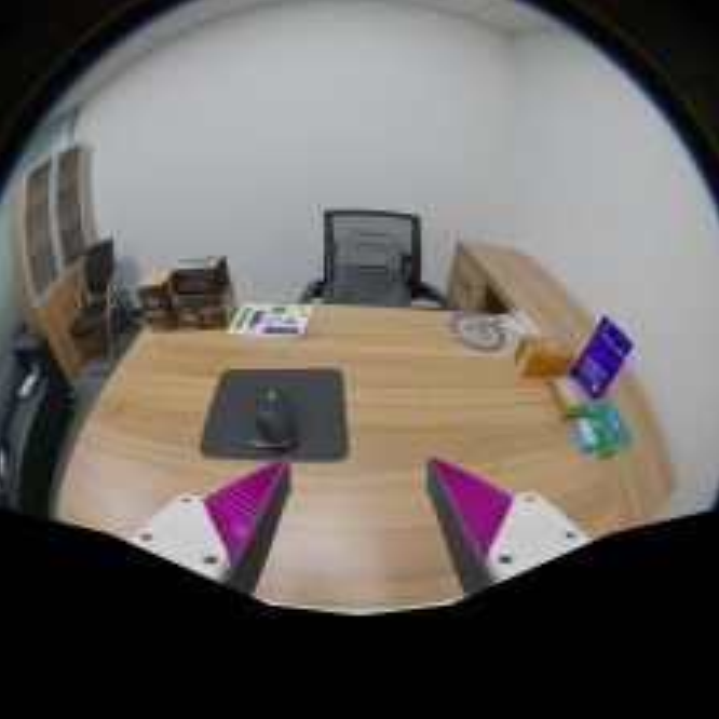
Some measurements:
1. In terms of depth, which comes first from the camera: pixel (228,464) or pixel (445,286)? Tell me briefly.
That's pixel (228,464).
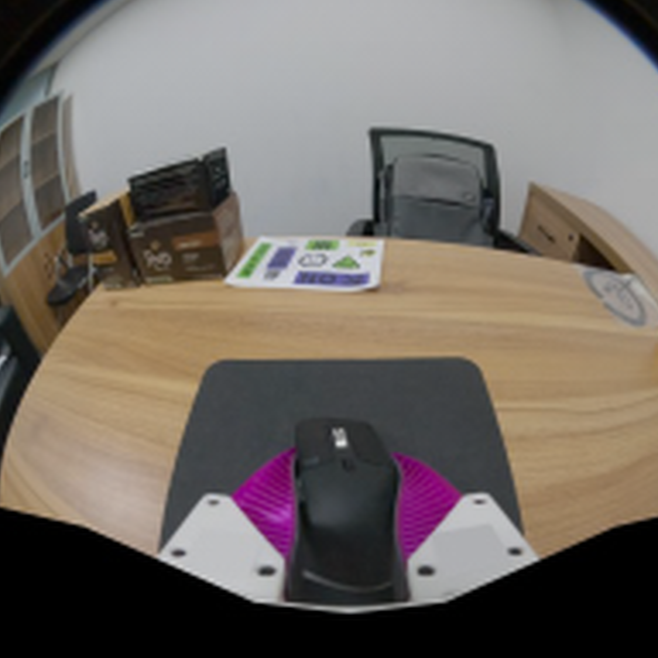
2. In terms of depth, which comes first from the camera: pixel (299,351) or pixel (395,447)? Tell me briefly.
That's pixel (395,447).
